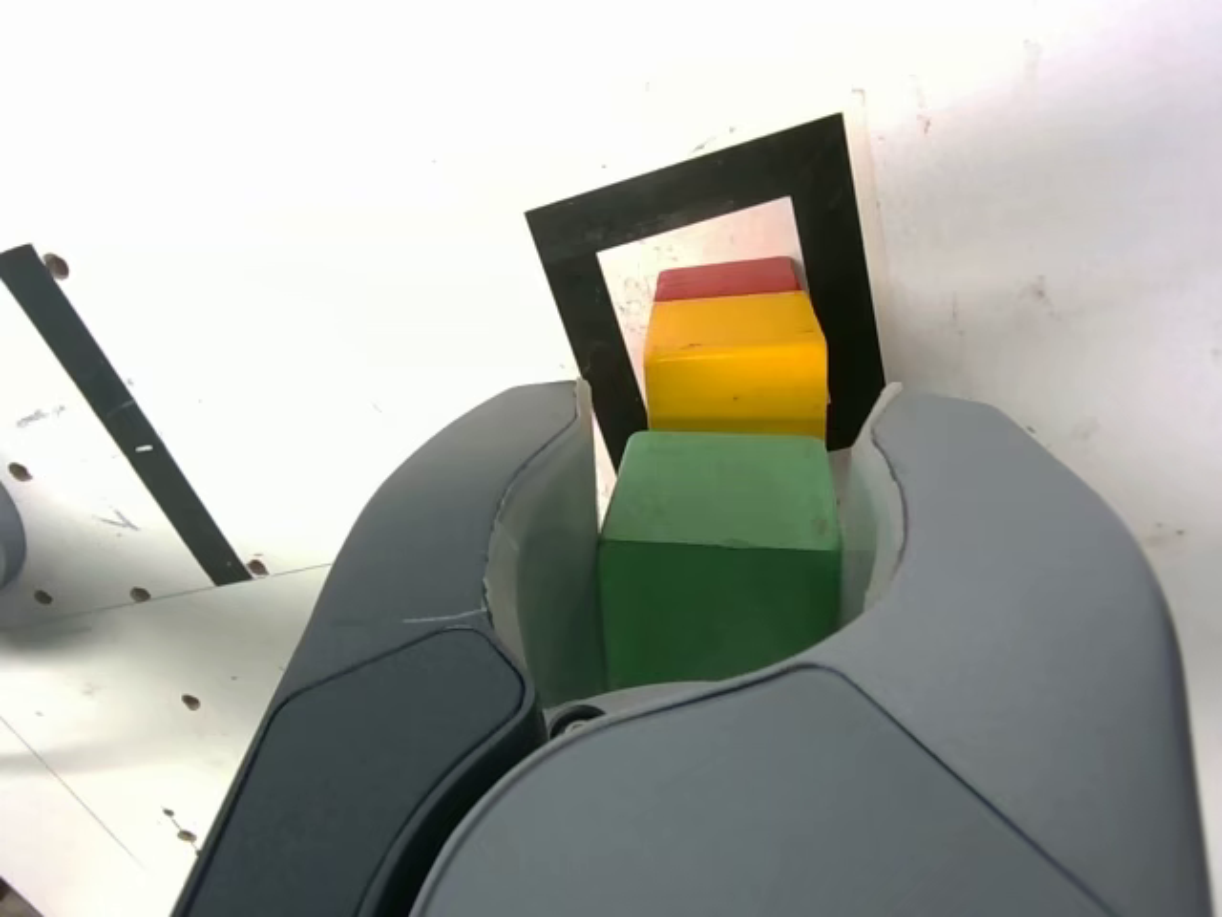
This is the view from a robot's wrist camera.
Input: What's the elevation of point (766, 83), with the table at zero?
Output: 0.0 inches
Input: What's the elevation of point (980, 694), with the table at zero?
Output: 7.5 inches
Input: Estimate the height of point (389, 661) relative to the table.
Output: 7.3 inches
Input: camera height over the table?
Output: 9.3 inches
